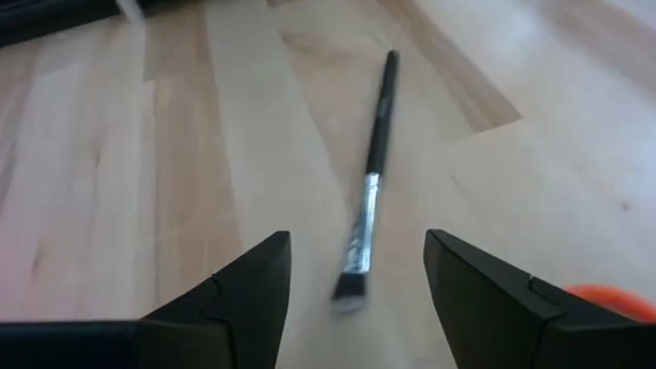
what is distance of pixel x=251, y=338 to the camera
Somewhere near 67 millimetres.
I'd like the distance from the camera to pixel x=577, y=263.
Estimated at 118 millimetres.
Say the depth of pixel x=494, y=120.
Somewhere near 160 millimetres.
